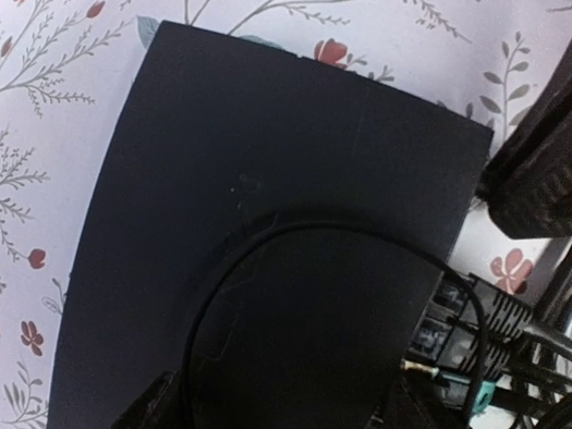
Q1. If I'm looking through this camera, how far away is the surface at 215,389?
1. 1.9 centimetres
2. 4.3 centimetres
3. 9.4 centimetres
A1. 3

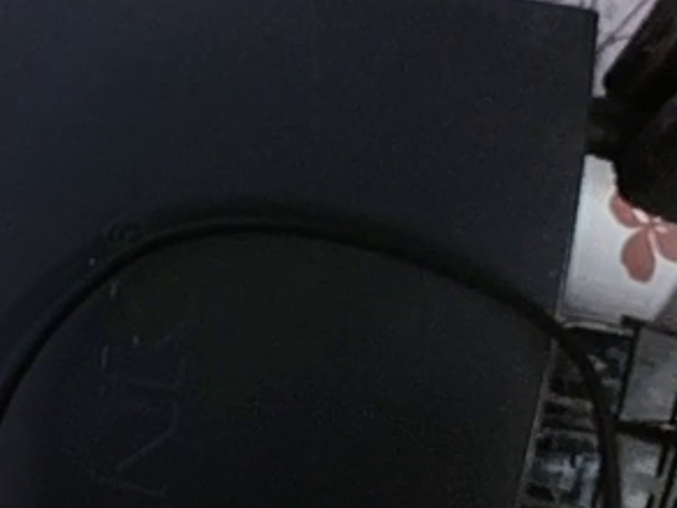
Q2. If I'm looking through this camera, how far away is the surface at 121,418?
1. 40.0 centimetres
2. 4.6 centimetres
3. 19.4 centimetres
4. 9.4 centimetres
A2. 4

